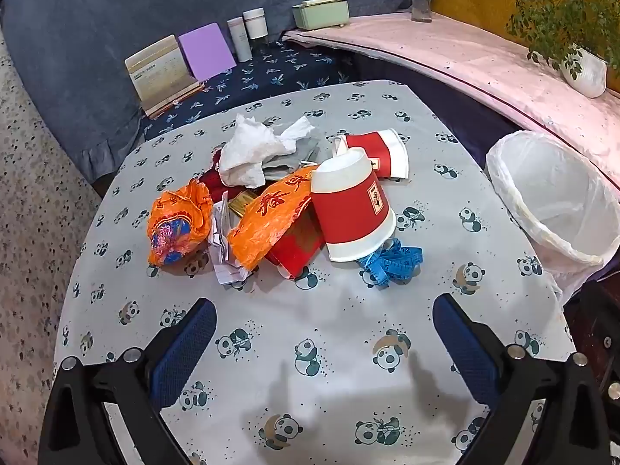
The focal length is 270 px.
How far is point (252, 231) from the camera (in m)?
0.225
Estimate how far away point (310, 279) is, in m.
0.254
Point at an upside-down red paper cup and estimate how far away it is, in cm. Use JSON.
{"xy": [352, 207], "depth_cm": 22.3}
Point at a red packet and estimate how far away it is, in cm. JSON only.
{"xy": [296, 248], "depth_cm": 24.9}
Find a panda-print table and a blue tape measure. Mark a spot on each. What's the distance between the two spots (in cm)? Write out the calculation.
Panda-print table: pixel (322, 350), depth ≈ 20.9 cm
Blue tape measure: pixel (393, 263), depth ≈ 22.9 cm
Gap across the image ≈ 9.6 cm
Depth gap = 22.9 - 20.9 = 2.0 cm
Distance = √(gap across the image² + depth gap²) = √(9.6² + 2.0²) = 9.8 cm
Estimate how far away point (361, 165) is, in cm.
21.4
